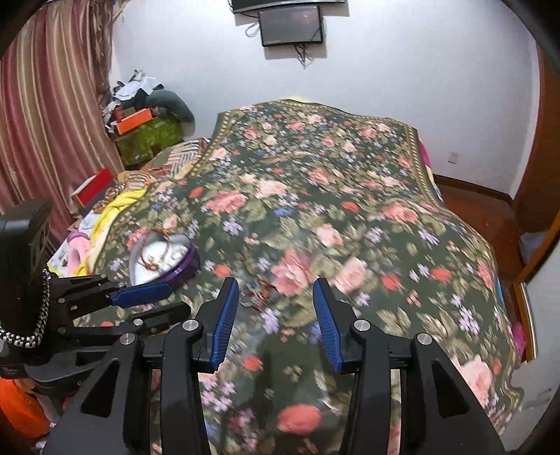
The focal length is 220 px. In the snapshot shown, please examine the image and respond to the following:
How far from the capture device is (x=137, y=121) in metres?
1.197

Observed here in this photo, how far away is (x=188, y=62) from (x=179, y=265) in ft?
5.789

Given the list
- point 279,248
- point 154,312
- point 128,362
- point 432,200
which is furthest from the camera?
point 432,200

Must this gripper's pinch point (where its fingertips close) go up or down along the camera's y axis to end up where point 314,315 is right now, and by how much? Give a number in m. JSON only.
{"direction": "down", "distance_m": 0.043}

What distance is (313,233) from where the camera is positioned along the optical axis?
26.2 cm

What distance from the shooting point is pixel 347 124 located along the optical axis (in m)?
0.657

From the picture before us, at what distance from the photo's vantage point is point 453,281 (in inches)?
5.96

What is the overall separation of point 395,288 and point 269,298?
134 millimetres

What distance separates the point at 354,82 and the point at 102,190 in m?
1.696

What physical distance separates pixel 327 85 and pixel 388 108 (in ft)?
1.457

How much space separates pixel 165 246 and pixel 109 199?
756 mm

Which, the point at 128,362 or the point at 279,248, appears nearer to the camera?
the point at 128,362

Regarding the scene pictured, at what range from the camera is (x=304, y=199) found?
1.045 feet

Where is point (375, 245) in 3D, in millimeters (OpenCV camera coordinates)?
(109, 14, 212)

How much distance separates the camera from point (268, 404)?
0.444ft

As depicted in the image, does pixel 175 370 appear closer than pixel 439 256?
Yes

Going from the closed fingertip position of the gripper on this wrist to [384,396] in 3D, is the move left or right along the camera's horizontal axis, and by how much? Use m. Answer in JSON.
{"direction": "right", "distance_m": 0.031}

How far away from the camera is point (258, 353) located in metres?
0.186

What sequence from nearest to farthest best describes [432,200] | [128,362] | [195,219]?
[128,362] < [195,219] < [432,200]

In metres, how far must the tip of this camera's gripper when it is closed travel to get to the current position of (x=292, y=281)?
0.115

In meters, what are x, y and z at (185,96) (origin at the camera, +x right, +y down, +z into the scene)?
(-0.724, -1.120, 1.433)

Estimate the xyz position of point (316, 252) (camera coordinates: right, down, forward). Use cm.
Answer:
(5.1, 2.5, 24.9)

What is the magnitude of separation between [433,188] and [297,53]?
1.222m

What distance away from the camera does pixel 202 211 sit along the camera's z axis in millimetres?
322

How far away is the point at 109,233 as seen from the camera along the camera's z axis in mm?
363

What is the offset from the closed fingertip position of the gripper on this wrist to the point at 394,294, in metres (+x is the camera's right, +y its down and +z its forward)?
(0.101, 0.016, 0.026)
